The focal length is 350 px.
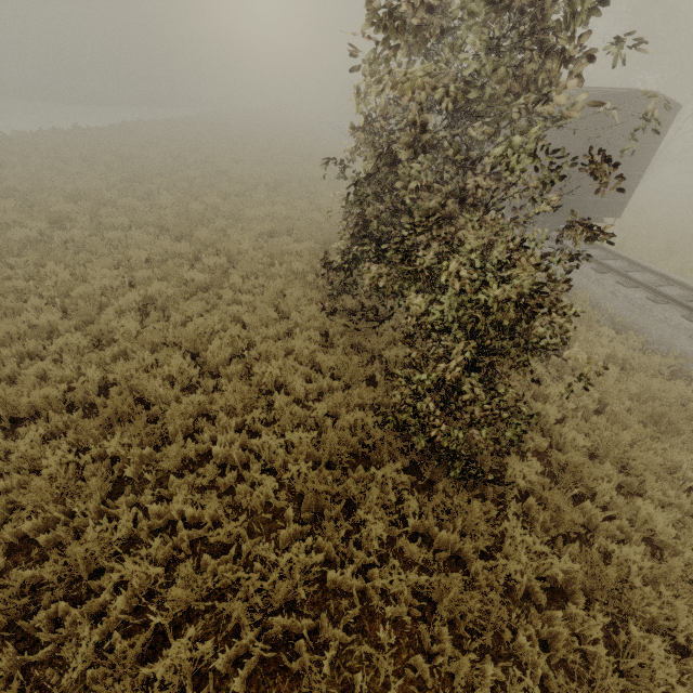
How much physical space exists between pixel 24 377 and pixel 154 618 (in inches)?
197

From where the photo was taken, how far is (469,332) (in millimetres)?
4418

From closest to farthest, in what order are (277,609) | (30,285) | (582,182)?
(277,609), (30,285), (582,182)

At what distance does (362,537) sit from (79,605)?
3.19m

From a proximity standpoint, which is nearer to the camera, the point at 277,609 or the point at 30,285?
the point at 277,609

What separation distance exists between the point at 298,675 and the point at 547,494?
384cm

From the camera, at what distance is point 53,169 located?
655 inches

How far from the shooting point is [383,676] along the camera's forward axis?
10.8ft

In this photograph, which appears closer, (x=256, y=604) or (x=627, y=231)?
(x=256, y=604)

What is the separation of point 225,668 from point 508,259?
203 inches

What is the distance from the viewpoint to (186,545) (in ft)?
14.0

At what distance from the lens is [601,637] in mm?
4098

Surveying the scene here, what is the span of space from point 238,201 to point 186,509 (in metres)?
14.5

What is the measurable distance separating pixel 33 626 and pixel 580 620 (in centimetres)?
597

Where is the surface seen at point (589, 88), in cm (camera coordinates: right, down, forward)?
(834, -886, 1188)

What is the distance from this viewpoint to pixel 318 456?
5.56 meters

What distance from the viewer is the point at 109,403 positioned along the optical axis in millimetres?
5855

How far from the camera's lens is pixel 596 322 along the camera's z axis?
9.99m

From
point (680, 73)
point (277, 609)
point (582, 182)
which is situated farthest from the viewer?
point (680, 73)

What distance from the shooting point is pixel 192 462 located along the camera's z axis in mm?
5410

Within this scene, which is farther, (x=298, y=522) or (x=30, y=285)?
(x=30, y=285)
